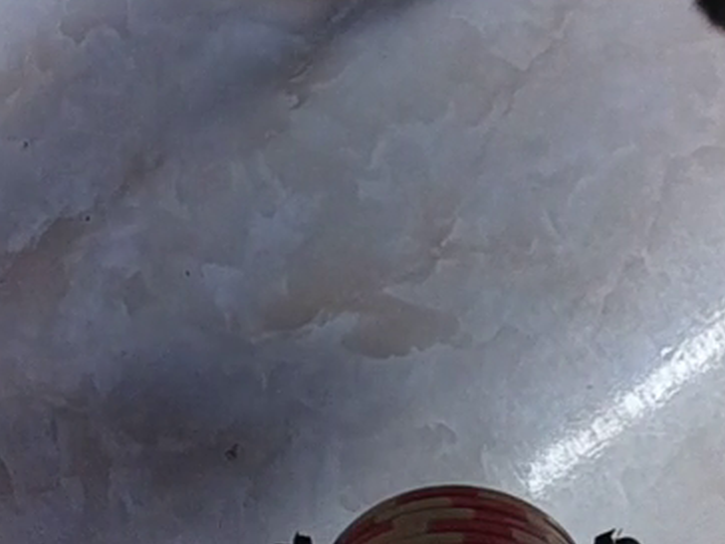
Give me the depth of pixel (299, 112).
Somewhere near 18.5 cm.

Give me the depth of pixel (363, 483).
Somewhere near 18.4 cm.

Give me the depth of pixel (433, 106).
Somewhere near 18.2 cm.

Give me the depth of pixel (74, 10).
Somewhere near 19.1 cm.

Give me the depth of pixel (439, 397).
Somewhere near 18.2 cm.

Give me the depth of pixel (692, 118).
Somewhere near 17.7 cm.

